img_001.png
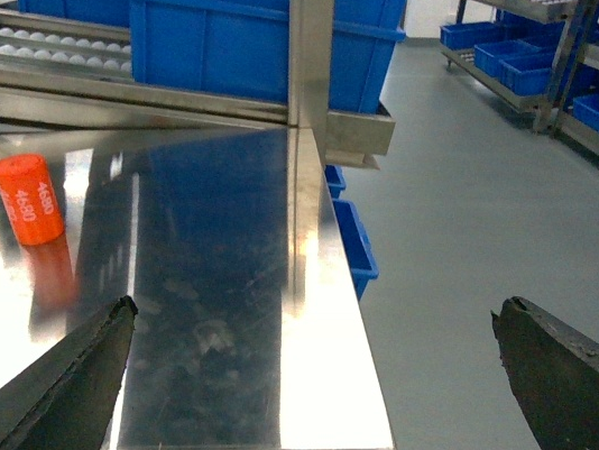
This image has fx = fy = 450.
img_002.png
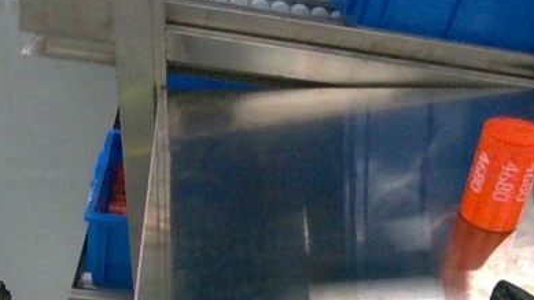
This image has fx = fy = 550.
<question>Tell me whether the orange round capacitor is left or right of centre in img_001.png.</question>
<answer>left</answer>
